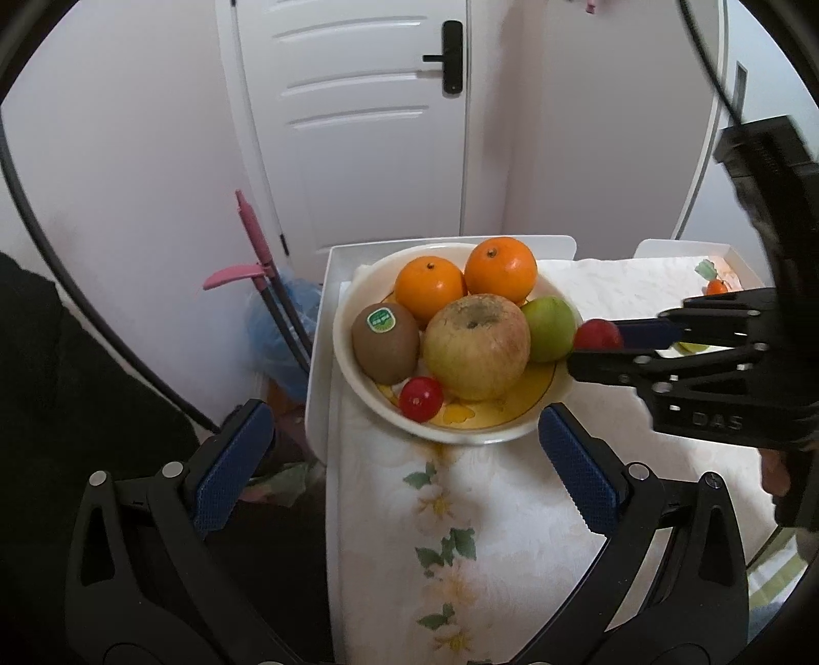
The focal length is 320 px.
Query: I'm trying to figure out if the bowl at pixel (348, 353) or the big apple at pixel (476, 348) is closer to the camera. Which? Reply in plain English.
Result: For the bowl at pixel (348, 353) versus the big apple at pixel (476, 348), closer to the camera is the big apple.
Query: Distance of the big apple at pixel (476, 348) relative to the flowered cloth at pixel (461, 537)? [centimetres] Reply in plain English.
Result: The direct distance between the flowered cloth at pixel (461, 537) and the big apple at pixel (476, 348) works out to 11.9 centimeters.
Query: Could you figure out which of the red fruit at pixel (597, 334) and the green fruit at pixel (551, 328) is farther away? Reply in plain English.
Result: Of the red fruit at pixel (597, 334) and the green fruit at pixel (551, 328), the camera is farther from the green fruit.
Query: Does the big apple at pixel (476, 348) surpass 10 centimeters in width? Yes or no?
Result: No
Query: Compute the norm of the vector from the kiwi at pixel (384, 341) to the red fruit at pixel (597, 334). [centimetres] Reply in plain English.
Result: The distance from the kiwi at pixel (384, 341) to the red fruit at pixel (597, 334) is 13.7 centimeters.
